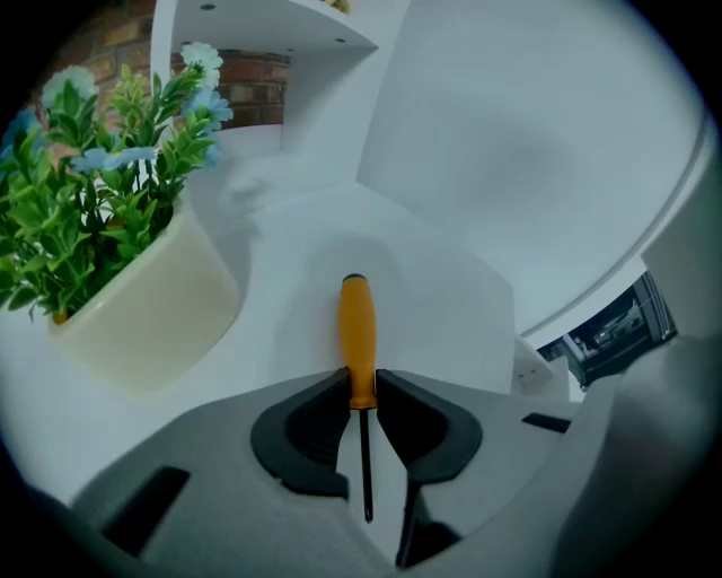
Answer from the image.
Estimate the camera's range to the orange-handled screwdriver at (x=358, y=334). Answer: Along the camera's viewing axis, the orange-handled screwdriver at (x=358, y=334) is 11.4 centimetres out.
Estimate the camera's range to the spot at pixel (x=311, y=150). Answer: Along the camera's viewing axis, the spot at pixel (x=311, y=150) is 28.2 centimetres out.
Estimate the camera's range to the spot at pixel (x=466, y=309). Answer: Along the camera's viewing axis, the spot at pixel (x=466, y=309) is 17.8 centimetres out.
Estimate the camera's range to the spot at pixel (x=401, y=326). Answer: Along the camera's viewing axis, the spot at pixel (x=401, y=326) is 14.4 centimetres out.
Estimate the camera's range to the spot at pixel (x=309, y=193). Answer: Along the camera's viewing axis, the spot at pixel (x=309, y=193) is 23.4 centimetres out.
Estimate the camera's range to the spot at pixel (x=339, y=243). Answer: Along the camera's viewing axis, the spot at pixel (x=339, y=243) is 18.5 centimetres out.
